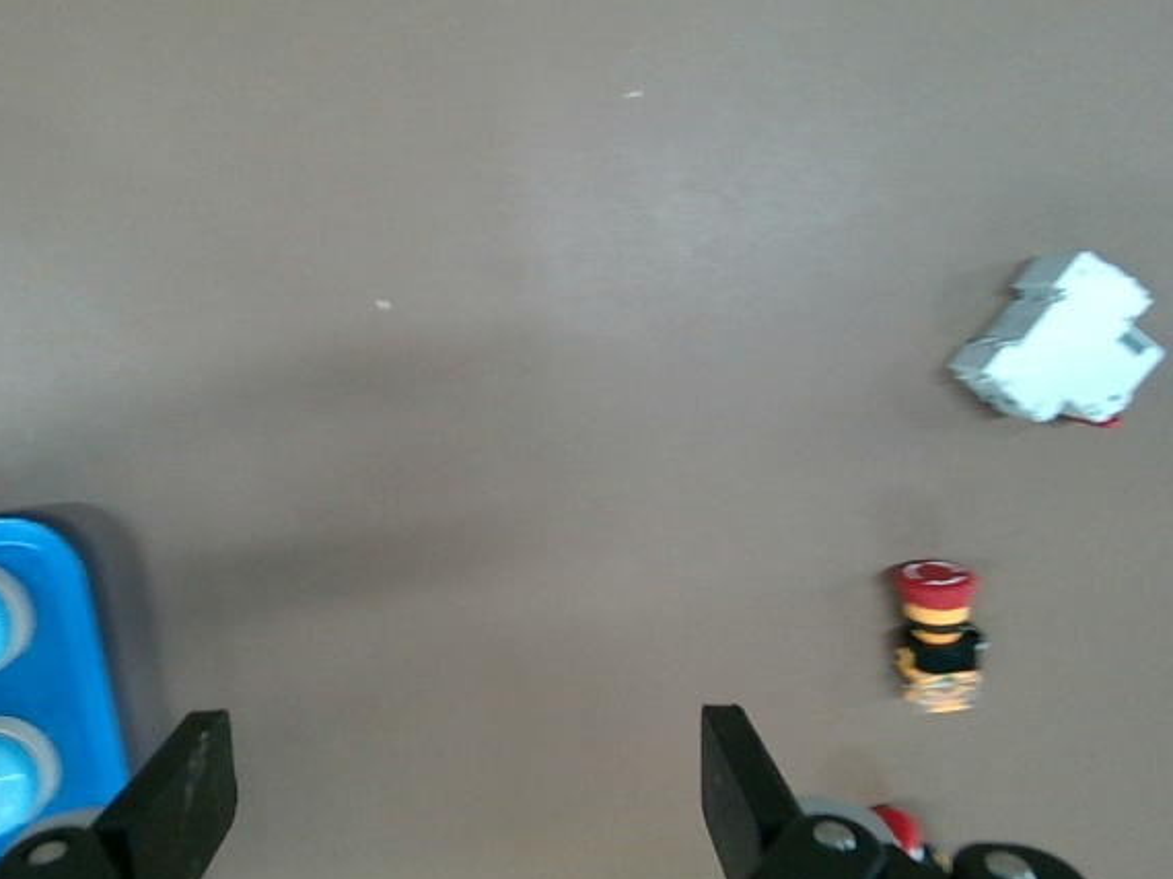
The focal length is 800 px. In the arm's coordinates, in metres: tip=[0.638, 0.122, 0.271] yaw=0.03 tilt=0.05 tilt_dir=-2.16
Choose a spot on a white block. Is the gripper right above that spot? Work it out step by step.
White block: pixel (1060, 336)
Going straight down, the gripper lands at: (507, 463)
Error right in the picture: about 0.274 m
Error up in the picture: about 0.067 m
Picture right, in the arm's axes = (cos(yaw), sin(yaw)) = (cos(0.03), sin(0.03)) = (1.000, 0.030)
Picture up, in the arm's axes = (-sin(yaw), cos(yaw)) = (-0.030, 1.000)
Move = error right * picture right + error up * picture up = 0.274 * (1.000, 0.030) + 0.067 * (-0.030, 1.000) = (0.272, 0.075) m
Goal = tip + move = (0.638, 0.122) + (0.272, 0.075) = (0.910, 0.197) m
Distance to move = sqrt(0.272^2 + 0.075^2) = 0.282 m
Lined up (within 0.02 m)? 0.282 >= 0.02, so no
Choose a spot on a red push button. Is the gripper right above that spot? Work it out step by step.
Red push button: pixel (939, 633)
Going straight down, the gripper lands at: (507, 463)
Error right in the picture: about 0.229 m
Error up in the picture: about -0.091 m
Picture right, in the arm's axes = (cos(yaw), sin(yaw)) = (cos(0.03), sin(0.03)) = (1.000, 0.030)
Picture up, in the arm's axes = (-sin(yaw), cos(yaw)) = (-0.030, 1.000)
Move = error right * picture right + error up * picture up = 0.229 * (1.000, 0.030) + (-0.091) * (-0.030, 1.000) = (0.232, -0.084) m
Goal = tip + move = (0.638, 0.122) + (0.232, -0.084) = (0.870, 0.038) m
Distance to move = sqrt(0.232^2 + (-0.084)^2) = 0.247 m
Lined up (within 0.02 m)? 0.247 >= 0.02, so no
